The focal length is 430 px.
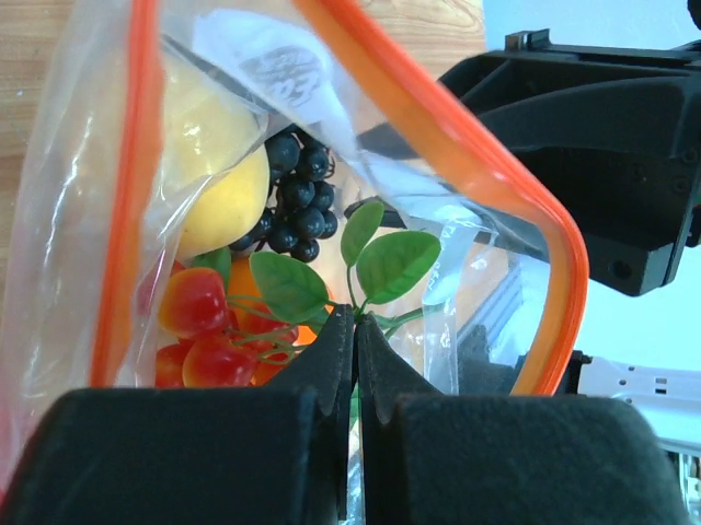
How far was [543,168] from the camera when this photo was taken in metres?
0.17

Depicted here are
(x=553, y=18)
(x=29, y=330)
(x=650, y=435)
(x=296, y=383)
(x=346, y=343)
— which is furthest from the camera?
(x=553, y=18)

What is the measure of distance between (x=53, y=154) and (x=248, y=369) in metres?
0.12

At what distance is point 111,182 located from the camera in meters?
0.18

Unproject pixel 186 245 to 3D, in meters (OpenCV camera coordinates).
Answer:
(-0.075, -0.009, 0.187)

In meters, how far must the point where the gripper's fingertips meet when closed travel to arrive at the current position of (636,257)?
0.10

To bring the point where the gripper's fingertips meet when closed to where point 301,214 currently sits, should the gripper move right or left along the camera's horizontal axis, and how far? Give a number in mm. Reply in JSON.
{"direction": "left", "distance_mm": 31}

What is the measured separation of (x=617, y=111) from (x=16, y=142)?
0.22 meters

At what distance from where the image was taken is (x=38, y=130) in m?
0.17

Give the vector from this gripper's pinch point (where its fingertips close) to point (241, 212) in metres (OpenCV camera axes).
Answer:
(-0.052, -0.043, 0.045)

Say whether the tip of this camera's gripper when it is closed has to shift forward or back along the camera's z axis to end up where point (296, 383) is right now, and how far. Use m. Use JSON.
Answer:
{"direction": "back", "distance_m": 0.066}

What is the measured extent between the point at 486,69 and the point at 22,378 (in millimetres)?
230

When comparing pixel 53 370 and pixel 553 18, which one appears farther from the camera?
pixel 553 18

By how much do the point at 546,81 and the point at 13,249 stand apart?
0.712 ft

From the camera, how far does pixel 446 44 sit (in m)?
0.49

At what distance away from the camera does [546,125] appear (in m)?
0.14

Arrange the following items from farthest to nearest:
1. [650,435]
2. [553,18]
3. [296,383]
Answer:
[553,18] > [296,383] > [650,435]

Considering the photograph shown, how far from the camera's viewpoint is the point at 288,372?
9.0 cm

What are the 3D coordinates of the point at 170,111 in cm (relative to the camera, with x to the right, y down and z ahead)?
(-7.6, -6.3, 17.3)

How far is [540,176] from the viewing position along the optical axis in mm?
174

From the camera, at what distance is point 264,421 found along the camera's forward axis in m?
0.03

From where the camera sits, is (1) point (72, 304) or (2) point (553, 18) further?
(2) point (553, 18)

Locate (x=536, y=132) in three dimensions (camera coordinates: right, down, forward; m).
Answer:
(0.060, -0.045, 0.144)

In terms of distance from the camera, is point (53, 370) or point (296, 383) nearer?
point (296, 383)

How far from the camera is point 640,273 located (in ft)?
0.48

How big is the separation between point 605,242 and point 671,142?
0.133 ft

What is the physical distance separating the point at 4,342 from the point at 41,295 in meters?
0.02
